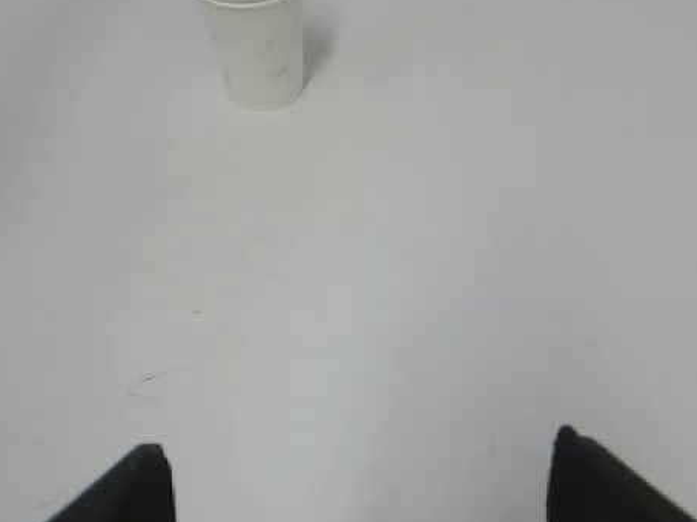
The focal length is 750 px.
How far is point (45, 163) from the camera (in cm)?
47.4
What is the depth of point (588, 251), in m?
0.430
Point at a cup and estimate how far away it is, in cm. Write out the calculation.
Pixel: (249, 48)
Edges: (214, 51), (304, 51)
Size in the image = 304 − 214 = 90 px
Actual size ≈ 5.7 cm
Depth = focal length × actual size / size in the image = 750 × 5.7 / 90 = 47.5 cm
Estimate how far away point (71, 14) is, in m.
0.561
